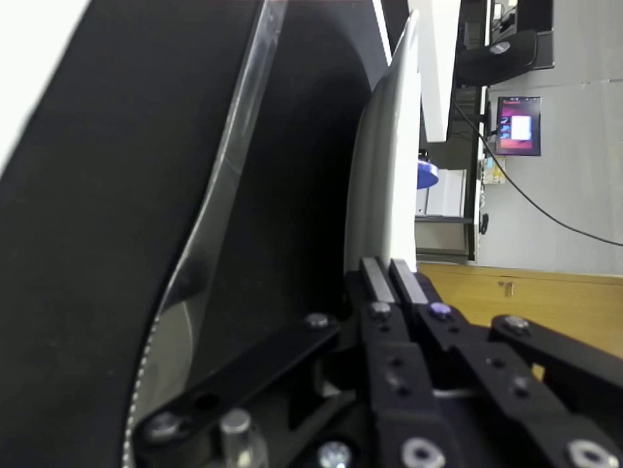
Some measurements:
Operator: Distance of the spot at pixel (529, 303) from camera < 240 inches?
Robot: Yes
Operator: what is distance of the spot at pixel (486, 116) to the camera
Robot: It's 349.4 centimetres away.
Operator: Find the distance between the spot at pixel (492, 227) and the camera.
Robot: Maybe 383.8 centimetres.
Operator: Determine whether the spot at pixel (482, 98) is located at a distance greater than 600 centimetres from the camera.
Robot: No
